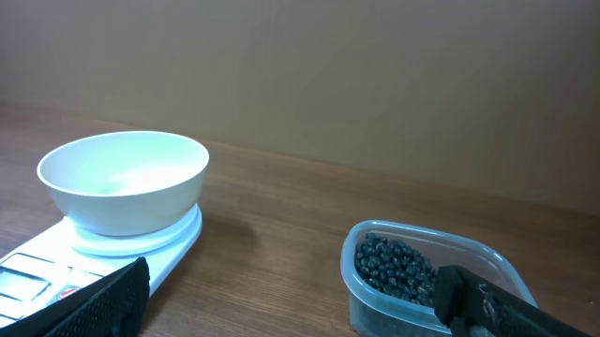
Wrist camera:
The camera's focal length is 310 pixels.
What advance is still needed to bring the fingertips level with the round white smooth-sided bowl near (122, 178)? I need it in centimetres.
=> 28.1
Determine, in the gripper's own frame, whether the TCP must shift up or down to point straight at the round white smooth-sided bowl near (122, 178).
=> down
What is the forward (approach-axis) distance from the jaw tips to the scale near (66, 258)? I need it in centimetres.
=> 16.0
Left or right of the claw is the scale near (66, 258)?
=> left
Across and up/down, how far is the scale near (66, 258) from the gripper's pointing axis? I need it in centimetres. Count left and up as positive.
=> [+22.9, -13.4]
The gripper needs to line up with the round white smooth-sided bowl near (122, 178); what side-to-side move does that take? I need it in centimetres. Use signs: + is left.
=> +23.1
